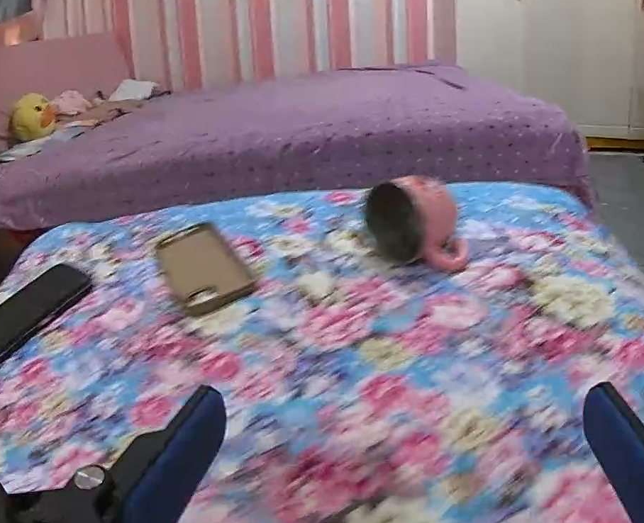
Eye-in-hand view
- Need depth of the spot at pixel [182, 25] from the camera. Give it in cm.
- 266.5 cm.
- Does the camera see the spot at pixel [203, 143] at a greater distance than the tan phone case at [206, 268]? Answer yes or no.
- Yes.
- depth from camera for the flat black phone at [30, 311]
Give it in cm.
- 38.1 cm.
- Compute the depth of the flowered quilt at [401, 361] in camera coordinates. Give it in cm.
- 29.2 cm.
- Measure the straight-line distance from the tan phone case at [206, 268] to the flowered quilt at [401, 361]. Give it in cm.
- 23.1 cm.
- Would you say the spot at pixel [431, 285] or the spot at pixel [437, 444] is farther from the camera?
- The spot at pixel [431, 285].
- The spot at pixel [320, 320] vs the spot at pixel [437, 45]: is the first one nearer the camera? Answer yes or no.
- Yes.
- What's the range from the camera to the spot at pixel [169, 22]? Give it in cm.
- 264.6 cm.
